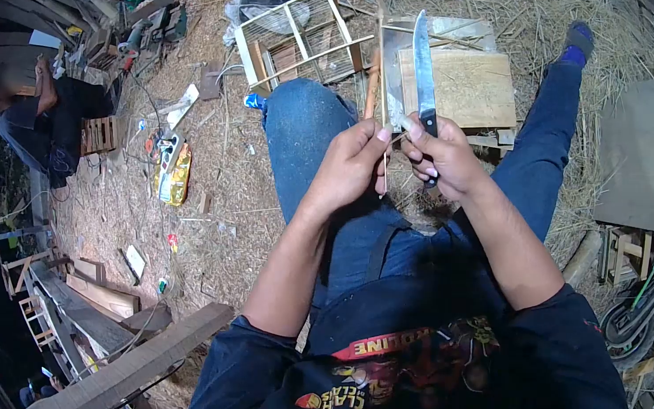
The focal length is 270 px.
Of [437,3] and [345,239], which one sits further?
[437,3]

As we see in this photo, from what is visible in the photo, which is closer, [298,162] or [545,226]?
[298,162]

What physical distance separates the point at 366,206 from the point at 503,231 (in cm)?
21.3

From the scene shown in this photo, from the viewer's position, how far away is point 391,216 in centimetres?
45.1

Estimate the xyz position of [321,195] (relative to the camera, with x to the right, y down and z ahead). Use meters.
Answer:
(-0.007, -0.010, 0.309)

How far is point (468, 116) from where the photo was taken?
0.541m

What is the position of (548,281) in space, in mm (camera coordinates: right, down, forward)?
(296, 111, 268)

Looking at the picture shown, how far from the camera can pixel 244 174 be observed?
0.967 m

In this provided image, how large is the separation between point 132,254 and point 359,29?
62.51 inches

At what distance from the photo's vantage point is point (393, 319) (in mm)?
329

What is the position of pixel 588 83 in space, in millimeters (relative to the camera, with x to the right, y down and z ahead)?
(894, -407, 532)

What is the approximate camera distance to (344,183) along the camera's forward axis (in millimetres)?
297

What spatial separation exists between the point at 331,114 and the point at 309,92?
0.044 metres

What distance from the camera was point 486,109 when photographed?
1.740ft

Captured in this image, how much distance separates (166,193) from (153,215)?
0.178 meters

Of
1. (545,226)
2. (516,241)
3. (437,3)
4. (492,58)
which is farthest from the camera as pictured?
(437,3)

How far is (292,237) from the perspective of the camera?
1.079 feet

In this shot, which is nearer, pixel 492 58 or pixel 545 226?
pixel 545 226

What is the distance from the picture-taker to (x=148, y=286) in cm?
121.1

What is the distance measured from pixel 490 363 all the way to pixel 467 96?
55.1 cm

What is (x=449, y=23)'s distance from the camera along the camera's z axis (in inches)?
21.15

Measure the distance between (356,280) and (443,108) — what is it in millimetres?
418

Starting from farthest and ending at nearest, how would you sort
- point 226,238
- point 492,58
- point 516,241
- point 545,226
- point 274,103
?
point 226,238 > point 492,58 > point 545,226 > point 274,103 > point 516,241
